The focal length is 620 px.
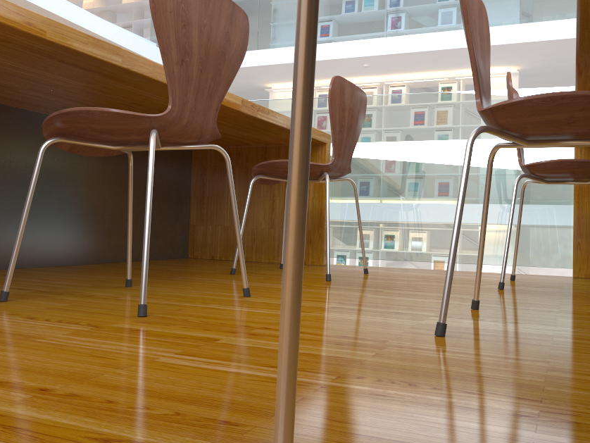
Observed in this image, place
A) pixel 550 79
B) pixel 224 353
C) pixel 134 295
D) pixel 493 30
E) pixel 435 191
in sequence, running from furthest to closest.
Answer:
pixel 550 79 → pixel 493 30 → pixel 435 191 → pixel 134 295 → pixel 224 353

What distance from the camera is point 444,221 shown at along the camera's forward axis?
110 inches

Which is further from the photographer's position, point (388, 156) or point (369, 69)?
point (369, 69)

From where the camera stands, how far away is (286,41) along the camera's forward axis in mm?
8365

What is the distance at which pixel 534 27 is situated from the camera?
22.9ft

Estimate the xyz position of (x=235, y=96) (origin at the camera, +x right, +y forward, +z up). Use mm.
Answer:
(-197, 2058, 416)

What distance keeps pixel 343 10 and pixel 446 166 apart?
5.81m

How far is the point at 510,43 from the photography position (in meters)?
7.09

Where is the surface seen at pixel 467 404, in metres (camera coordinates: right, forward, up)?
(0.18, 0.64, -0.19)

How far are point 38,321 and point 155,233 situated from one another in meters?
1.81

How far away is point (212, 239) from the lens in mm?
3076

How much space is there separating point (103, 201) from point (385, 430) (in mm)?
2189

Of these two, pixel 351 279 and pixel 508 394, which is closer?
pixel 508 394

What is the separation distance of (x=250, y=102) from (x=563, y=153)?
138cm

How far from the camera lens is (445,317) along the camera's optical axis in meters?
1.05

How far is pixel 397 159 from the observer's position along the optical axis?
2.86 m

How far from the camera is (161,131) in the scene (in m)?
1.31

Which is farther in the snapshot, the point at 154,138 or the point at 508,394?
the point at 154,138

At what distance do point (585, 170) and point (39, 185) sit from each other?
183 cm

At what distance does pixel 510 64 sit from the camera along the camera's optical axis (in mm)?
7982

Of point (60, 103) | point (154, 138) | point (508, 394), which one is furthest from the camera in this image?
point (60, 103)

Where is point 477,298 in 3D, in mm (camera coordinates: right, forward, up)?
(412, 1417, -174)

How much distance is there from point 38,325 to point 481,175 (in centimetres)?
214
